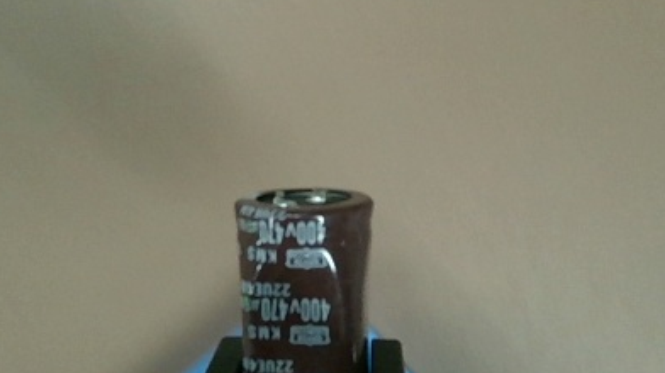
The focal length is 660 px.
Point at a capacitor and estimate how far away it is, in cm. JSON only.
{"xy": [302, 322], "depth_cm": 12.9}
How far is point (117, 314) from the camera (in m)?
0.309
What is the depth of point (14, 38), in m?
0.301
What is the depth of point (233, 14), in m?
0.307
